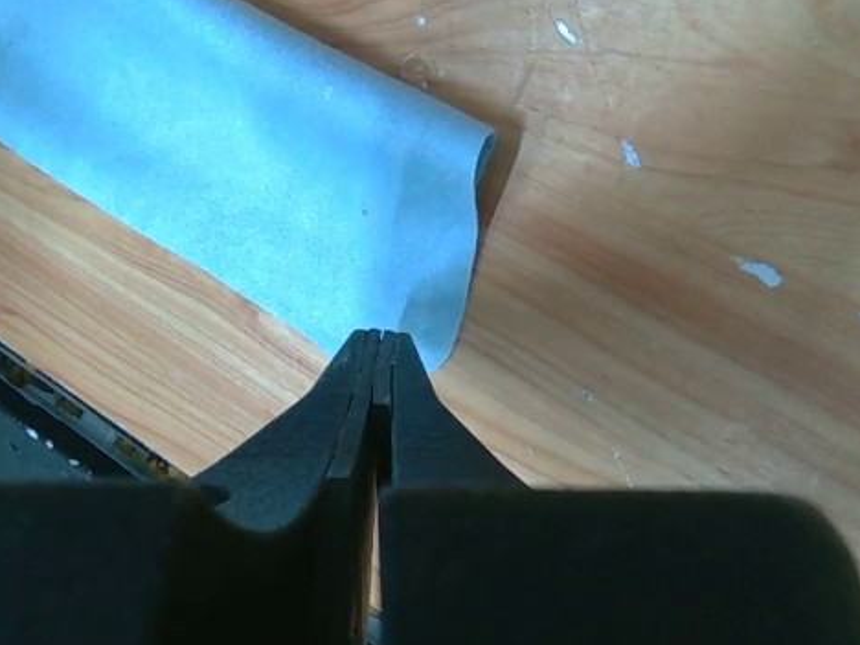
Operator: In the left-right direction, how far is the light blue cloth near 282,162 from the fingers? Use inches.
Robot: Just about 0.8 inches left.
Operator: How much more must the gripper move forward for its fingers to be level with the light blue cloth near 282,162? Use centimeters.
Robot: Roughly 3.1 centimeters ahead of the tips.
